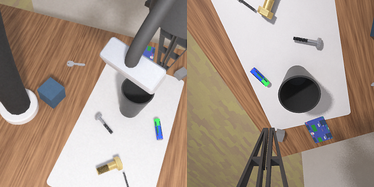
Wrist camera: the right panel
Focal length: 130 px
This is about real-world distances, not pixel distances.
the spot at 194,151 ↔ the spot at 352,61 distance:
1.686m.
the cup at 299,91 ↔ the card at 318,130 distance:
0.151m.
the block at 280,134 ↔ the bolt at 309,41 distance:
0.250m.
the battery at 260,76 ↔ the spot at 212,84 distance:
0.876m.
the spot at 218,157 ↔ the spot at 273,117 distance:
1.385m.
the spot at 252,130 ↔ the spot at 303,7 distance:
1.144m.
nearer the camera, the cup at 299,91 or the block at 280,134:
The cup.
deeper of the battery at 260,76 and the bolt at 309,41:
The battery.
